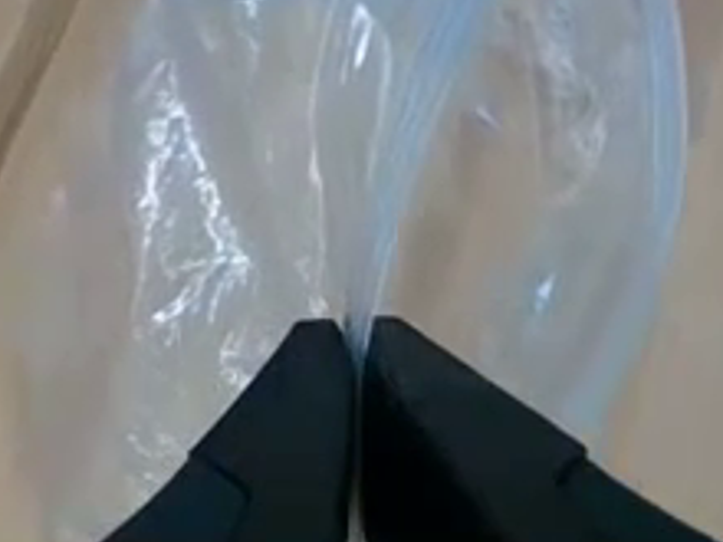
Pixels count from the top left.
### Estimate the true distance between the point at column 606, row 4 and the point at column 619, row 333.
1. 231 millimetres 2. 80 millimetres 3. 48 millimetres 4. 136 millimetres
2

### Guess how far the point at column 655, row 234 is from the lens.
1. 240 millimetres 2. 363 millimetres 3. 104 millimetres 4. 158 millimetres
1

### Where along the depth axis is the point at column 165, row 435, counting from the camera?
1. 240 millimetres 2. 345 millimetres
1

